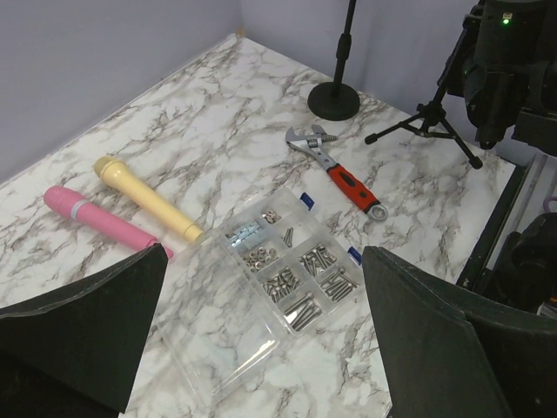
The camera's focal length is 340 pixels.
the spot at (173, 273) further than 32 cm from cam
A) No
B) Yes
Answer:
B) Yes
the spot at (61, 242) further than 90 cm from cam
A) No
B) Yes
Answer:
A) No
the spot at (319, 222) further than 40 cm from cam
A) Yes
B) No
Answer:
A) Yes
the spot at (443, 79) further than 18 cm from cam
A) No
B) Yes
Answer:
B) Yes
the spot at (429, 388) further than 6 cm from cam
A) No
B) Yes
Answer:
B) Yes
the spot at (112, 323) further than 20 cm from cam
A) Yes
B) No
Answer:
B) No
